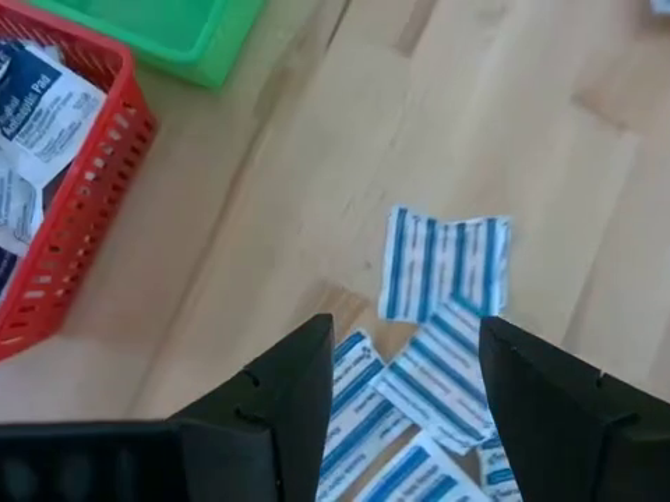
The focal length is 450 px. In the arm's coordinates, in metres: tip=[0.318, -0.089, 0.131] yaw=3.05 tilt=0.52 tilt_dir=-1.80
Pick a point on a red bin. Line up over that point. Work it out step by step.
Red bin: pixel (2, 181)
Spot straight below the gripper: (371, 332)
Gap right in the picture ≈ -0.157 m
Gap up in the picture ≈ 0.062 m
Picture right, in the arm's axes = (cos(yaw), sin(yaw)) = (cos(3.05), sin(3.05)) = (-0.996, 0.091)
Picture up, in the arm's axes = (-sin(yaw), cos(yaw)) = (-0.091, -0.996)
Move = gap right × picture right + gap up × picture up = -0.157 × (-0.996, 0.091) + 0.062 × (-0.091, -0.996) = (0.151, -0.076) m
New position = tip + move = (0.318, -0.089) + (0.151, -0.076) = (0.469, -0.165) m
Length of the move = √(0.151² + (-0.076)²) = 0.169 m
Lined up to begin with (within 0.02 m)? 0.169 ≥ 0.02, so no
